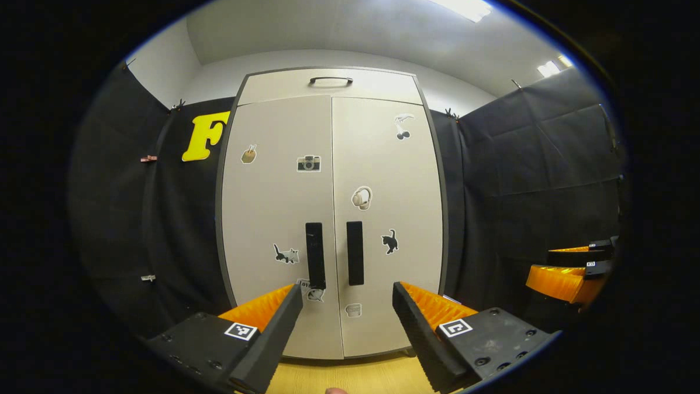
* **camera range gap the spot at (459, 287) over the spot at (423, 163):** 0.59 m.
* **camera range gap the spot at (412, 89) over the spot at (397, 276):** 0.07 m.
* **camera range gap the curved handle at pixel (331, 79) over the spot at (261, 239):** 0.08 m.
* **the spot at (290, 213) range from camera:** 0.36 m.
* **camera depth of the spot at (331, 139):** 0.39 m.
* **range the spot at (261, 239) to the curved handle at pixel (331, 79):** 0.49 m.
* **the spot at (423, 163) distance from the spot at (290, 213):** 0.31 m.
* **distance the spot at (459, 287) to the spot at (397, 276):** 1.04 m.
